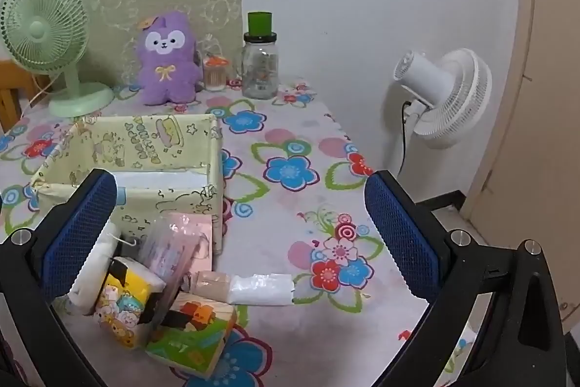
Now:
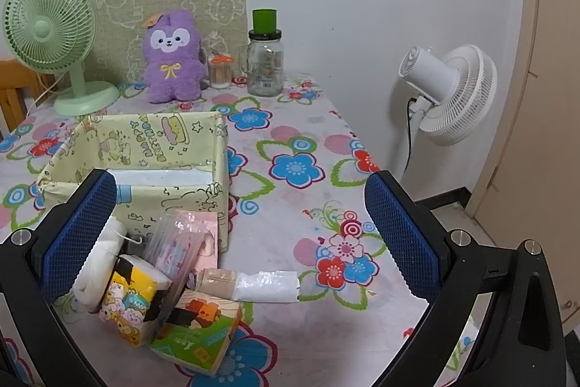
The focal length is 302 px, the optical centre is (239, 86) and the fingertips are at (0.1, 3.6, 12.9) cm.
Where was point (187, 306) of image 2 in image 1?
[182, 309]
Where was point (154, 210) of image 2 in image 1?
[148, 212]
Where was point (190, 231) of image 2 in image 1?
[184, 234]
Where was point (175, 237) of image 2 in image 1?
[169, 240]
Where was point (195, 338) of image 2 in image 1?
[189, 341]
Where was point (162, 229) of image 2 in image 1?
[156, 232]
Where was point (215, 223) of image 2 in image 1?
[210, 226]
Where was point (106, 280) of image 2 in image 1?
[100, 283]
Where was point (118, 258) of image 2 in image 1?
[113, 260]
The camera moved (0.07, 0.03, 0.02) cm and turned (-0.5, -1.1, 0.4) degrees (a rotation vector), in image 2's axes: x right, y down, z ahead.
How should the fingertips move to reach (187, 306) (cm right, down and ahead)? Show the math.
Match in image 1: (182, 309)
Lens distortion: too large to triangulate
Estimated depth ≈ 20.8 cm
Right of the camera ≈ -4.5 cm
Down from the camera ≈ 19.0 cm
From the fingertips = (right, down, depth) − fingertips = (-4.5, 19.0, 20.8) − (0.1, 3.6, 12.9) = (-4.6, 15.4, 7.9) cm
Between the fingers? no
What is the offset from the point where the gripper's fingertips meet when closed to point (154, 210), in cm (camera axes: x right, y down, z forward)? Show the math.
Match in image 1: (148, 212)
Lens distortion: too large to triangulate
Estimated depth ≈ 26.2 cm
Right of the camera ≈ -8.1 cm
Down from the camera ≈ 11.7 cm
From the fingertips = (right, down, depth) − fingertips = (-8.1, 11.7, 26.2) − (0.1, 3.6, 12.9) = (-8.2, 8.1, 13.3) cm
Between the fingers? no
